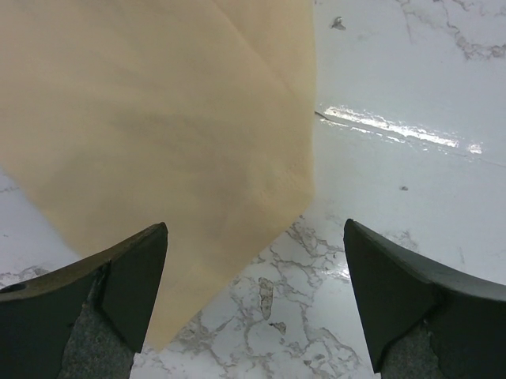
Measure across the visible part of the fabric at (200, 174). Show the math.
Physical span: about 18.5 cm
Edge pixels: (8, 174), (311, 174)
Span in pixels = 311 - 8 = 303 px
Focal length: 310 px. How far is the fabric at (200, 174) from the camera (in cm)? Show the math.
Distance = focal length * physical span / span in pixels = 310 * 18.5 / 303 = 18.9 cm
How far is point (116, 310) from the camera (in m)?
0.097
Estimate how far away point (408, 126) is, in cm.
18.0
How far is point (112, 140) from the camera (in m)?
0.185
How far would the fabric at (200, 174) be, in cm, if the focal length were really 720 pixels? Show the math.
Distance = focal length * physical span / span in pixels = 720 * 18.5 / 303 = 44.0 cm
